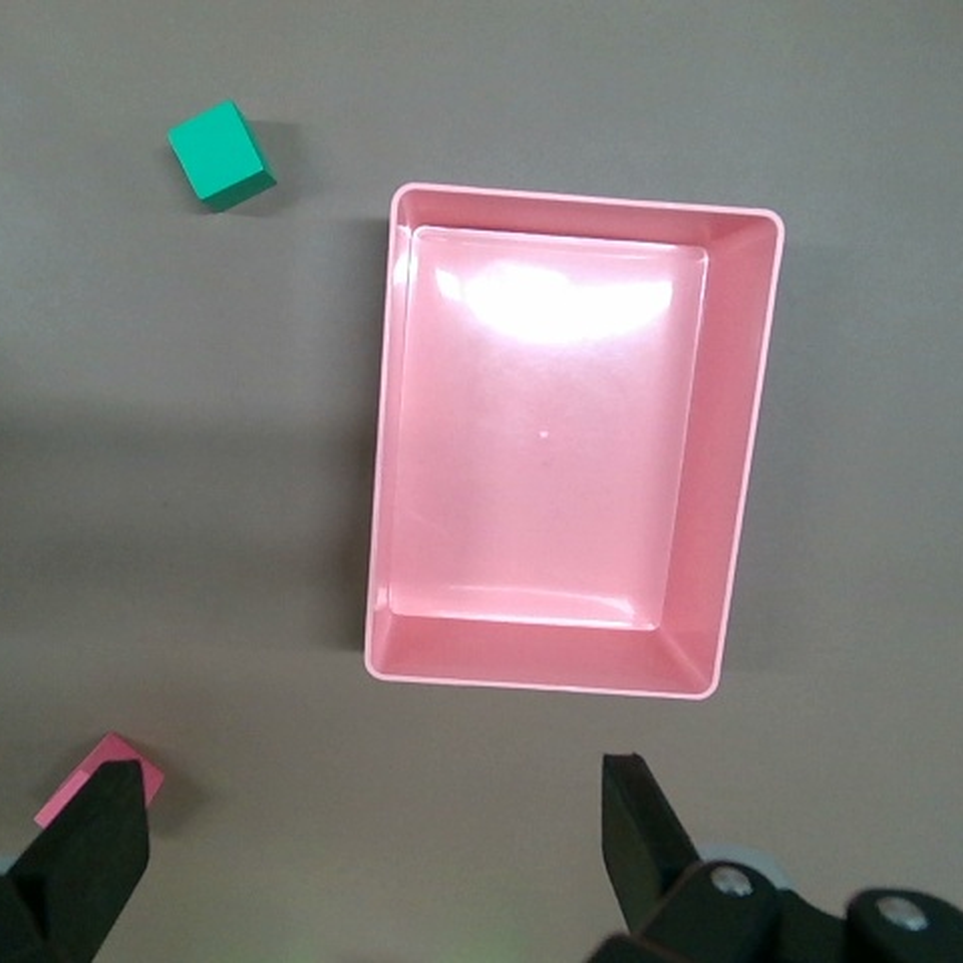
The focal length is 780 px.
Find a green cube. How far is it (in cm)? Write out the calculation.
Pixel: (217, 151)
Edges: (188, 174), (254, 141)
Span in the image = √((254 − 188)² + (174 − 141)²) = 74 px
Physical span ≈ 5.0 cm
Depth = focal length × physical span ÷ span in the image = 780 × 5.0 ÷ 74 = 52.7 cm
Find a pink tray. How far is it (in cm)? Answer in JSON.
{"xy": [574, 356], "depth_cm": 58.0}
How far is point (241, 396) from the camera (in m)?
0.59
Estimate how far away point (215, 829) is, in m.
0.66
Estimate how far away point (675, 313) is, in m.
0.57
